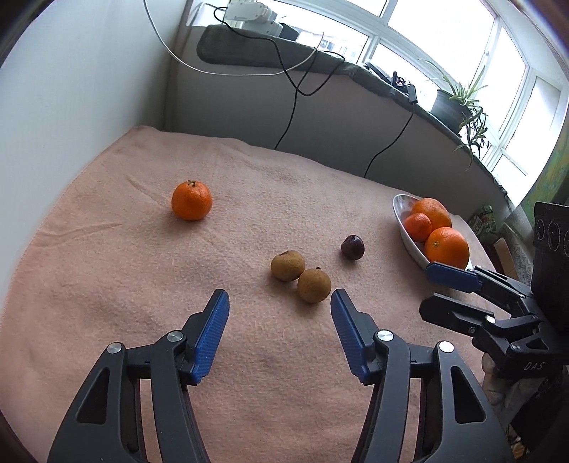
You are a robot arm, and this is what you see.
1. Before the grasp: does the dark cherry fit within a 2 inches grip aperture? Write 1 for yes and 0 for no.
1
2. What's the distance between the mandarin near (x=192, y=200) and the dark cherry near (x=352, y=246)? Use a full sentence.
Measured point to point, the mandarin and the dark cherry are 6.0 inches apart.
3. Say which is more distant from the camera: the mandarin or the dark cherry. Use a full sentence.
For the mandarin versus the dark cherry, the deeper object is the dark cherry.
